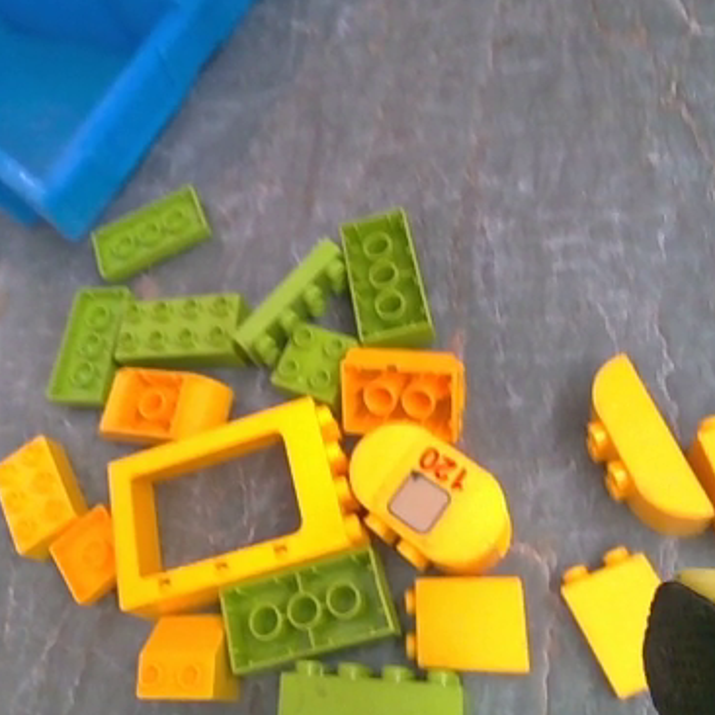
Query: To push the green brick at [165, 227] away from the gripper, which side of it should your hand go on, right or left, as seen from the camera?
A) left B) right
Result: B) right
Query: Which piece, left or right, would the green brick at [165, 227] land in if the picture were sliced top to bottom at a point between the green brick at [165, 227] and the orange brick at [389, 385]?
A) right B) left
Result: B) left
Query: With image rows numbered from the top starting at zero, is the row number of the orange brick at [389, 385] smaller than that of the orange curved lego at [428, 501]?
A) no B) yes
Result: B) yes
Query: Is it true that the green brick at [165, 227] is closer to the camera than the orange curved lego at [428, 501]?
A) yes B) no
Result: B) no
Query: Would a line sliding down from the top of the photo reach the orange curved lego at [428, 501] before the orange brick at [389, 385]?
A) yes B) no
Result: B) no
